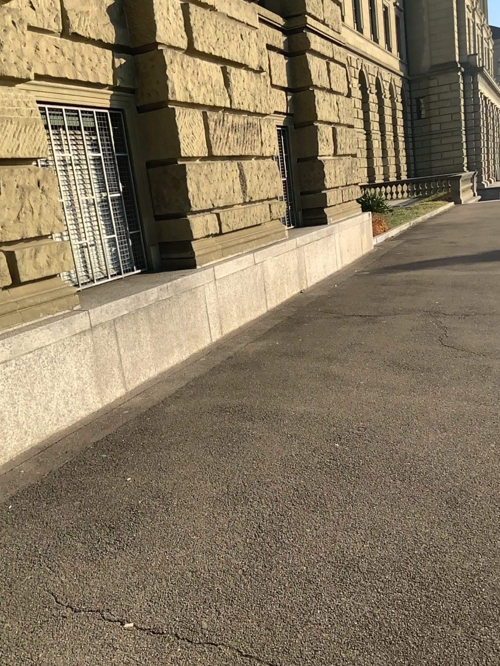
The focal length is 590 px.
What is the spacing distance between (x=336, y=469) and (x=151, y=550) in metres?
1.03

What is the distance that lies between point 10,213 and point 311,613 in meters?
2.94

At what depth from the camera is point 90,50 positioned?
4884 millimetres

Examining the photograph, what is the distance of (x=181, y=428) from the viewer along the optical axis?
3.74 metres

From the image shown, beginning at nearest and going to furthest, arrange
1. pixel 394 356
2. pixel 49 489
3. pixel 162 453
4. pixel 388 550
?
1. pixel 388 550
2. pixel 49 489
3. pixel 162 453
4. pixel 394 356

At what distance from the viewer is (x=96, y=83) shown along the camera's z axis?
4.95 metres

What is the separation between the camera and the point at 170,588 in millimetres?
2272

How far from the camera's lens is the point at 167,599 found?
2217 mm

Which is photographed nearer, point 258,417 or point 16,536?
point 16,536

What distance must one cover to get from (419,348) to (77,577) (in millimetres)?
3313

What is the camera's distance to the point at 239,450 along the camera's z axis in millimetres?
3367

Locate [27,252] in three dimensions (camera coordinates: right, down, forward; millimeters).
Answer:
(-1461, -531, 3848)

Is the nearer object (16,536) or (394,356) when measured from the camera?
(16,536)

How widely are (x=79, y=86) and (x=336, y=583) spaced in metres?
4.08

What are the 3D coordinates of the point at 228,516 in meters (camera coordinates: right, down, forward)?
(-0.10, 0.84, 2.71)

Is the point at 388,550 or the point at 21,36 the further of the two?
the point at 21,36

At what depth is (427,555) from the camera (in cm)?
233

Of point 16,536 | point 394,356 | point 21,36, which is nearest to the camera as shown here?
point 16,536

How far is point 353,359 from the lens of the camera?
4757 mm

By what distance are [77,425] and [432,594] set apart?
8.25ft

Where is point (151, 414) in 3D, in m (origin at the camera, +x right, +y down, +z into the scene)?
(-0.67, 0.55, 3.98)

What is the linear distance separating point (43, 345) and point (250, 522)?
1857 millimetres

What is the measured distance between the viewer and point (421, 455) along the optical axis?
10.1 ft
